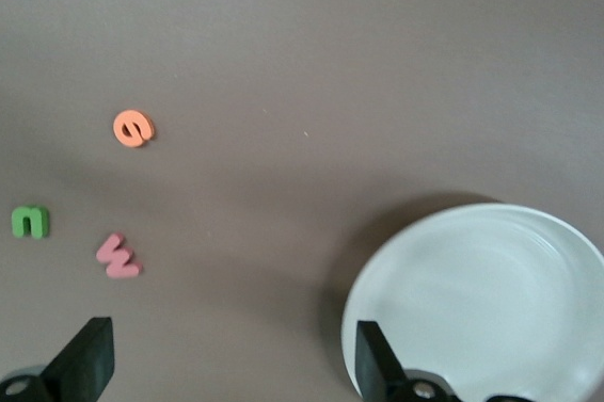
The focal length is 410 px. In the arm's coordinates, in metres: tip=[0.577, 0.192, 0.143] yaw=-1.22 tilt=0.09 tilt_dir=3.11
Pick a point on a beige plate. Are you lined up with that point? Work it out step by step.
Beige plate: pixel (486, 296)
Spot straight below the gripper: (255, 219)
Gap right in the image ≈ 0.177 m
Gap up in the image ≈ -0.064 m
Image right, in the arm's axes = (cos(yaw), sin(yaw)) = (cos(-1.22), sin(-1.22)) = (0.344, -0.939)
Image up, in the arm's axes = (-sin(yaw), cos(yaw)) = (0.939, 0.344)
Move = gap right × image right + gap up × image up = 0.177 × (0.344, -0.939) + (-0.064) × (0.939, 0.344) = (0.001, -0.188) m
Goal = tip + move = (0.577, 0.192) + (0.001, -0.188) = (0.578, 0.004) m
Distance to move = √(0.001² + (-0.188)²) = 0.188 m
Lined up (within 0.02 m)? 0.188 ≥ 0.02, so no
